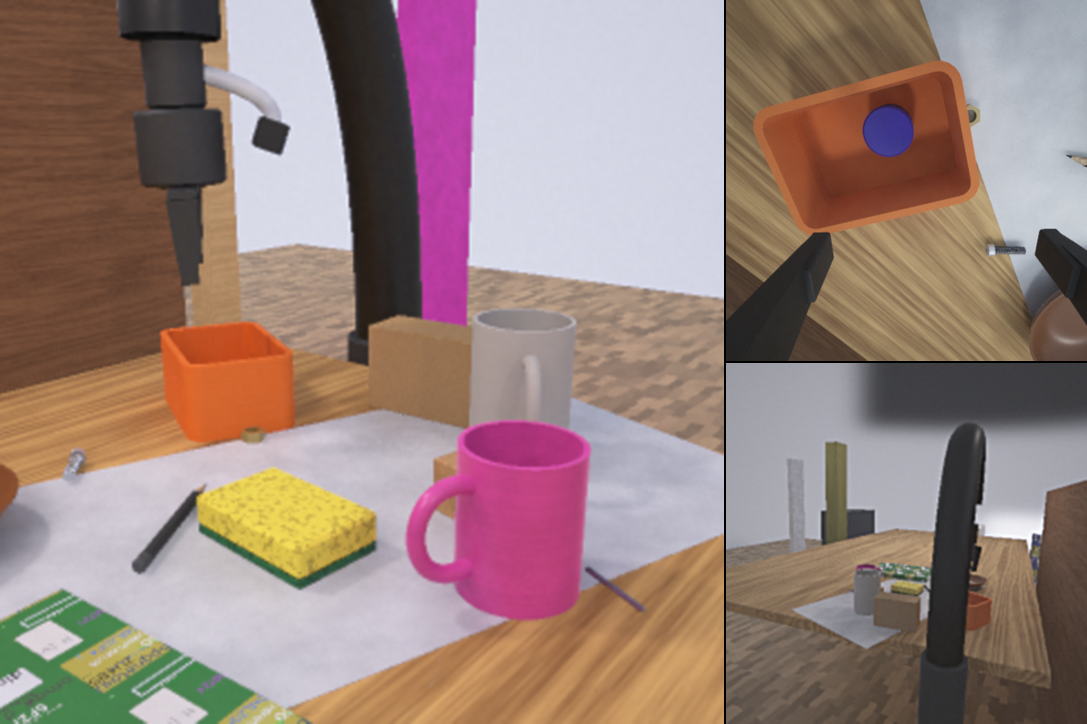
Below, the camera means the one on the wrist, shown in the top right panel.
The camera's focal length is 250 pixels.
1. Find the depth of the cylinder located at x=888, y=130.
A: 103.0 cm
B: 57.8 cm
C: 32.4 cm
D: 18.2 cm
D: 18.2 cm
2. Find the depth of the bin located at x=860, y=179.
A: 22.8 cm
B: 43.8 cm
A: 22.8 cm
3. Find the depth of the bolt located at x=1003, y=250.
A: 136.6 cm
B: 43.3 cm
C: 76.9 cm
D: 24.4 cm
D: 24.4 cm
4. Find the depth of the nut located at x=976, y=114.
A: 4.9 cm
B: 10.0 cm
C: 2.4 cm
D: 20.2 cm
D: 20.2 cm
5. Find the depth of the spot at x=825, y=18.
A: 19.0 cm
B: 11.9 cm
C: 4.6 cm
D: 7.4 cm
A: 19.0 cm
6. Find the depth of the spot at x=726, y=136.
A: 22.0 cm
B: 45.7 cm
A: 22.0 cm
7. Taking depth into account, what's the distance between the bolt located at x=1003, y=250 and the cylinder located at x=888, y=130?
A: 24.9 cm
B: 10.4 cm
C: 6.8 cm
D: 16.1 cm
D: 16.1 cm
